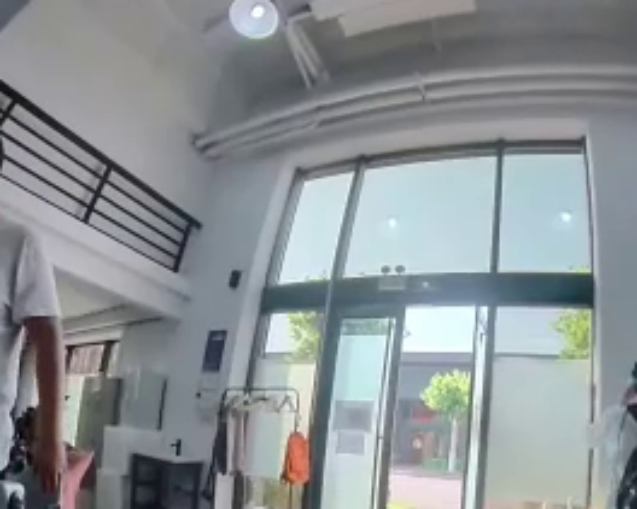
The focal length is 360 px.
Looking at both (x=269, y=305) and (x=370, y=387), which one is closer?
(x=370, y=387)

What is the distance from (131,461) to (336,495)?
2.43 meters

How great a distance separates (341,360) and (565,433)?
2191mm

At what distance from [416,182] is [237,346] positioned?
2.57 metres

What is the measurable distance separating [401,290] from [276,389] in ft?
5.20

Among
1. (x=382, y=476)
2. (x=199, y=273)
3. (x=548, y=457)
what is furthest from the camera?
(x=199, y=273)

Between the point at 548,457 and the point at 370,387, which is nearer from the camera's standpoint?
the point at 548,457

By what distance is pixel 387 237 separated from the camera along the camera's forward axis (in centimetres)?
394.3

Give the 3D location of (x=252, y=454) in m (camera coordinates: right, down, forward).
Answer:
(-0.786, 1.909, 3.475)

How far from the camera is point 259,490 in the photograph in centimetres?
329.3

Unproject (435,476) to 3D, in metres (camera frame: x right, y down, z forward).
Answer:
(0.872, 1.793, 2.526)

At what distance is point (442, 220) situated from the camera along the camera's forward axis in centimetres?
369.6

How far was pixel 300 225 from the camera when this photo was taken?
15.356 ft

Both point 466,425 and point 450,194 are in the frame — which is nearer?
point 466,425

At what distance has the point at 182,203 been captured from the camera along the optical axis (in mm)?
5177

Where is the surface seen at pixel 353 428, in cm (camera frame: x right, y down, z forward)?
(24.4, 153.7, 311.1)

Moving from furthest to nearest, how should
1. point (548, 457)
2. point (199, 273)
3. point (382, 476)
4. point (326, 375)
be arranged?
point (199, 273) > point (326, 375) > point (382, 476) > point (548, 457)

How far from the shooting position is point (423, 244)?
144.15 inches

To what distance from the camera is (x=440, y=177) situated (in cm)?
402.1

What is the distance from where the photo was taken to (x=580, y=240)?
2844 millimetres

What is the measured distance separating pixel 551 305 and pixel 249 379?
3.15 meters

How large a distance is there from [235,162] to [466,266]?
362.1 centimetres

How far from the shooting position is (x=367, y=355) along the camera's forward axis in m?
3.38
